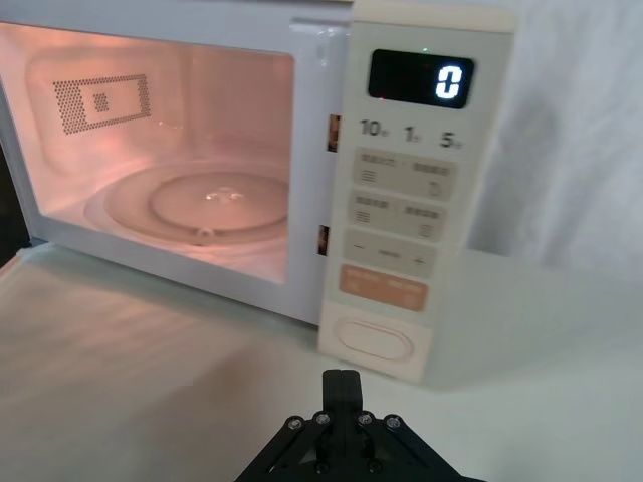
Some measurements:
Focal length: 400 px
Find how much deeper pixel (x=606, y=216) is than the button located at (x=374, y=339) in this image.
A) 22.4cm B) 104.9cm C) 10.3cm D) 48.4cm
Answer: A
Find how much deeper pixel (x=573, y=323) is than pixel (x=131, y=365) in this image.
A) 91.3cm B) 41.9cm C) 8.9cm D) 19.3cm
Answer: C
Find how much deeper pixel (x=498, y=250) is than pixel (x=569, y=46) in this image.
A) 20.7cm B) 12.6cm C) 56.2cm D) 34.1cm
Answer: B
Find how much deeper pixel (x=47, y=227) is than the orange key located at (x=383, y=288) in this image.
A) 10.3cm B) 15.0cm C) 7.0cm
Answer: B
